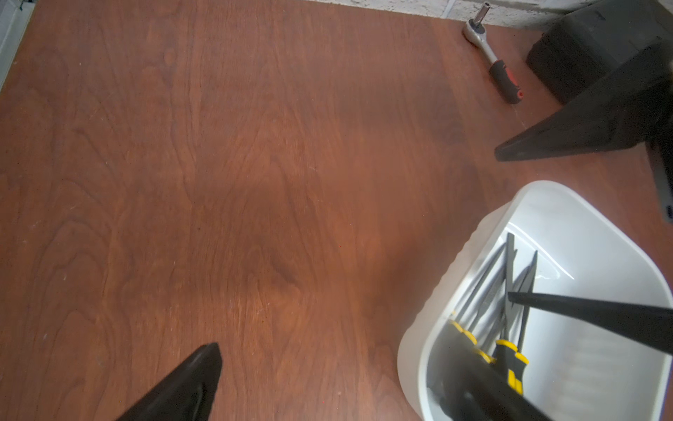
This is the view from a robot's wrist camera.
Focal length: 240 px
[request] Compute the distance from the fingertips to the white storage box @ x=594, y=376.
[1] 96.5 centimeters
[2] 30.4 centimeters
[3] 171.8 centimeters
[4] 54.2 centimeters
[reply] [2] 30.4 centimeters
